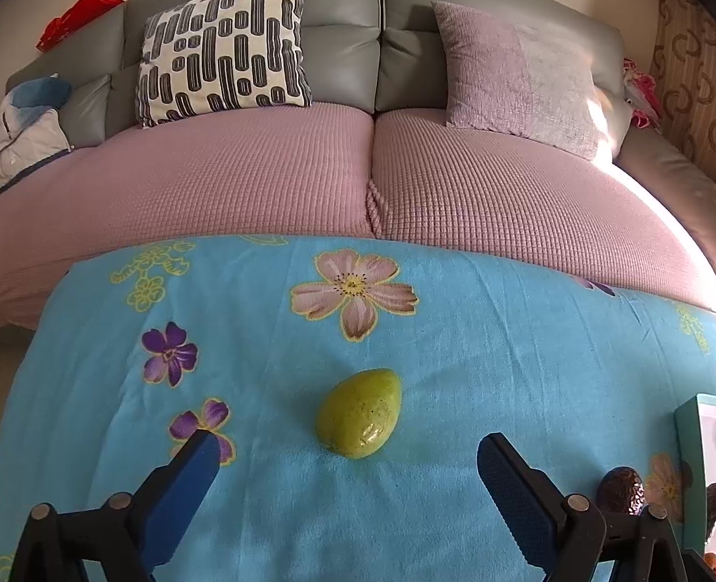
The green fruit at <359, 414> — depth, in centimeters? 14.5 cm.
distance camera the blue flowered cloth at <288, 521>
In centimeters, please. 12.7 cm.
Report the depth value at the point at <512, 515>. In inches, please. 2.9 in.
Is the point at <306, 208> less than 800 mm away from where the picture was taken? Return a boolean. True
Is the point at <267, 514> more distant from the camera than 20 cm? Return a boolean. False
